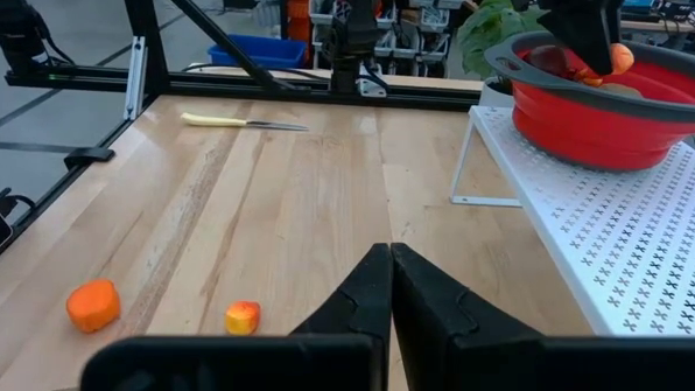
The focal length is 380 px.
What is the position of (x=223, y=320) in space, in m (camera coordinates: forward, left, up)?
(0.348, 0.115, -0.115)

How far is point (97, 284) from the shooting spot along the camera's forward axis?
33.6 centimetres

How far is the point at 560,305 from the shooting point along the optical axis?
38.5 centimetres

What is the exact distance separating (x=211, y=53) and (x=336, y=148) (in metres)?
2.05

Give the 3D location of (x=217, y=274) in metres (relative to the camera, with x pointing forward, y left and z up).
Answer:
(0.389, 0.134, -0.082)

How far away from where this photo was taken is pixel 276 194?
1.651 ft

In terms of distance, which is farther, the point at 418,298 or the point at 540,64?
the point at 540,64

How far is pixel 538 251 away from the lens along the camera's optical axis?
1.466 feet

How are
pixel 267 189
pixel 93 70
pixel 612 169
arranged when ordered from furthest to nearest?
pixel 93 70
pixel 267 189
pixel 612 169

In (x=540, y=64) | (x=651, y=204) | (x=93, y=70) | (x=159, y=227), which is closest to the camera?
(x=651, y=204)

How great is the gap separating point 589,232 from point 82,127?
8.872ft

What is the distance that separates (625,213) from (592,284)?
0.10m

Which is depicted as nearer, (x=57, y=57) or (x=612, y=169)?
(x=612, y=169)

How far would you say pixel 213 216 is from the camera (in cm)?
46.0

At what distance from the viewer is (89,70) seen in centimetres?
74.2

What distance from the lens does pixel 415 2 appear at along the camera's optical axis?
2058 millimetres

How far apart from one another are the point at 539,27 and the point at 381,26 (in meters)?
1.75

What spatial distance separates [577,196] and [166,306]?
1.242ft

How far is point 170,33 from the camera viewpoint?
3.58 meters

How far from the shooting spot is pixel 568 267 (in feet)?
0.80

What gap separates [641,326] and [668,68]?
310 millimetres

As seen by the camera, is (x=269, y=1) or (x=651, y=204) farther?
(x=269, y=1)

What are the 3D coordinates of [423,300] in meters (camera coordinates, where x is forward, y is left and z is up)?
(0.071, -0.015, -0.020)
